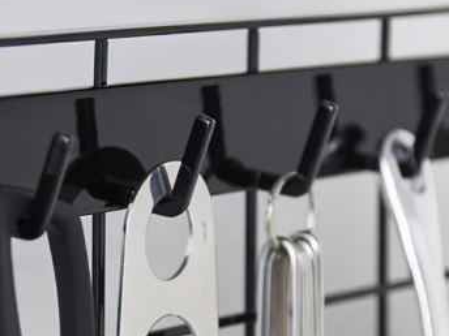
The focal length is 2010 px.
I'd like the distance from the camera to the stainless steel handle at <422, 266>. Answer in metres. That's 0.643m.
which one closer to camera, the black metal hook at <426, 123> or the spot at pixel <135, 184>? The spot at pixel <135, 184> is closer.
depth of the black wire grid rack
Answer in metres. Roughly 0.596m from the viewpoint.
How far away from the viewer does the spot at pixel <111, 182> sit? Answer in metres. Roughly 0.559m from the viewpoint.
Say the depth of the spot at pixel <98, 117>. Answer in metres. It's 0.550m away.
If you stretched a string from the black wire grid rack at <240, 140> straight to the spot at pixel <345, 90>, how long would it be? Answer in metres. That's roughly 0.049m.
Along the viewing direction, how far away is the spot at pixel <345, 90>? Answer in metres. Approximately 0.627m.
